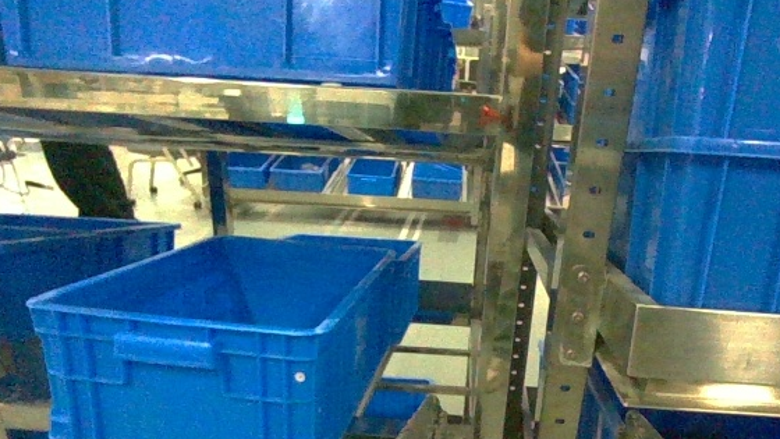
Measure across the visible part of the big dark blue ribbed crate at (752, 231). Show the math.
Actual span: about 15.2 cm
Opposite edges: (747, 309), (758, 143)
Span in the image = sqrt((758 - 747)^2 + (309 - 143)^2) = 166 px
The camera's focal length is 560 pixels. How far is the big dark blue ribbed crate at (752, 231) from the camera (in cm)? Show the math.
Depth = focal length * actual span / span in the image = 560 * 15.2 / 166 = 51.3 cm
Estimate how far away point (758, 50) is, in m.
0.470
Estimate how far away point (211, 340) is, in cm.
54.3
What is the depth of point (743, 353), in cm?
52.2
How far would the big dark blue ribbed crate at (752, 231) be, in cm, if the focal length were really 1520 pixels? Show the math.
Depth = focal length * actual span / span in the image = 1520 * 15.2 / 166 = 139.2 cm
